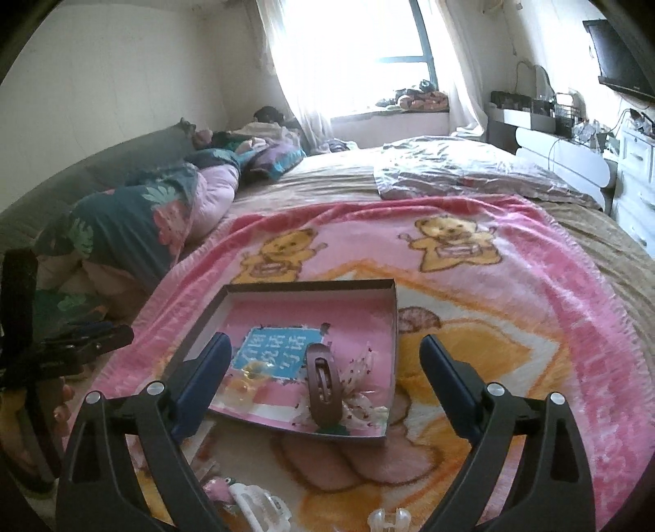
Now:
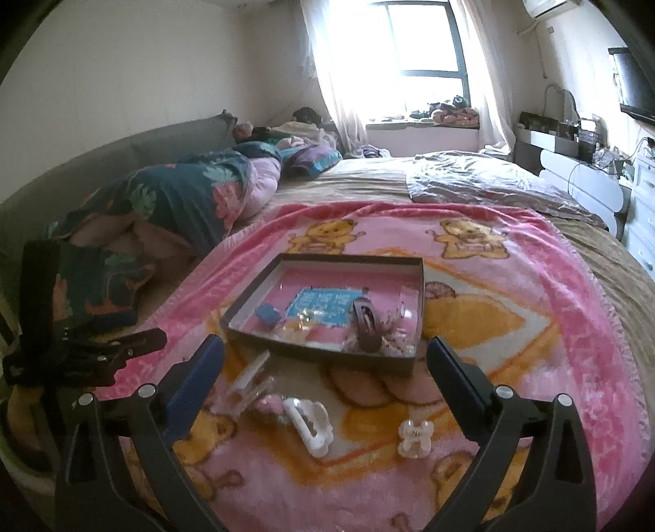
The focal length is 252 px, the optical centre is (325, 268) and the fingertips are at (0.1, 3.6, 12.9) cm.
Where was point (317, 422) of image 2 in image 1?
[268, 515]
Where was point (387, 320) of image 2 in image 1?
[349, 378]
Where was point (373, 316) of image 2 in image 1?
[330, 374]
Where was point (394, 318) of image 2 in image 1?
[358, 375]
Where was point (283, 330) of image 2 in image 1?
[226, 391]
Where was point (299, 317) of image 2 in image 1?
[244, 373]
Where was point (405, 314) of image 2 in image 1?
[375, 363]
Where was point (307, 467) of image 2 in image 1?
out of view
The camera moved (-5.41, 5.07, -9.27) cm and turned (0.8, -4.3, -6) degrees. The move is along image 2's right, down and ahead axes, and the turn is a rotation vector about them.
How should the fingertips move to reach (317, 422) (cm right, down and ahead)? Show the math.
In image 1: (268, 515)
Lens distortion: too large to triangulate
Depth: about 23.2 cm
Right of the camera: about -0.8 cm
Down from the camera: about 16.4 cm
From the fingertips = (right, down, depth) - fingertips = (-0.8, 16.4, 23.2) - (0.1, 3.6, 12.9) = (-0.9, 12.8, 10.3) cm
Would closing now pinch that exact spot? no
